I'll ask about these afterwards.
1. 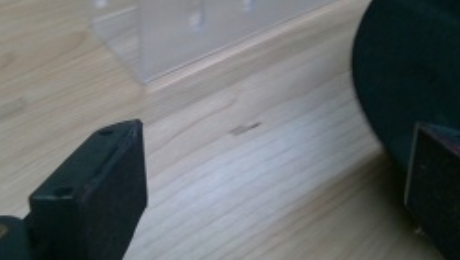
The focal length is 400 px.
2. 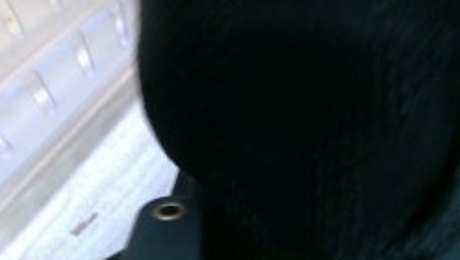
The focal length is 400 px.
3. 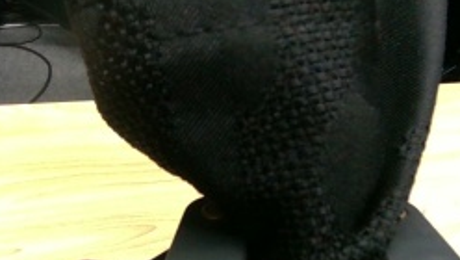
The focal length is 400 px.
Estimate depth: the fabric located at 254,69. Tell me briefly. Looks like 5.9 cm.
